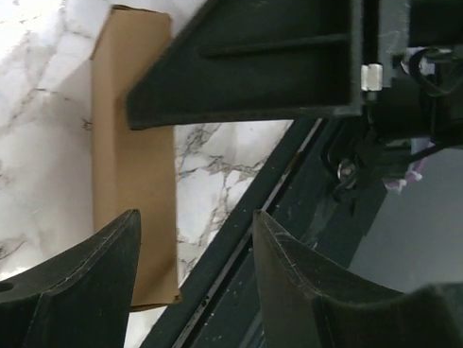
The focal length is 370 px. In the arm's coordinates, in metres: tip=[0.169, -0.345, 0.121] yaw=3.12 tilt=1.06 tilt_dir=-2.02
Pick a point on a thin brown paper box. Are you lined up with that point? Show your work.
Thin brown paper box: at (134, 165)
Where the gripper would land if lowered straight down: (169, 215)
Offset right in the picture ≈ -0.018 m
Offset up in the picture ≈ 0.023 m
Picture right, in the arm's axes = (cos(yaw), sin(yaw)) = (cos(3.12), sin(3.12)) = (-1.000, 0.022)
Picture up, in the arm's axes = (-sin(yaw), cos(yaw)) = (-0.022, -1.000)
Move = offset right × picture right + offset up × picture up = -0.018 × (-1.000, 0.022) + 0.023 × (-0.022, -1.000) = (0.017, -0.023) m
Target = tip + move = (0.169, -0.345) + (0.017, -0.023) = (0.186, -0.368) m
Length of the move = √(0.017² + (-0.023)²) = 0.029 m
Lined up (within 0.02 m)? 0.029 ≥ 0.02, so no
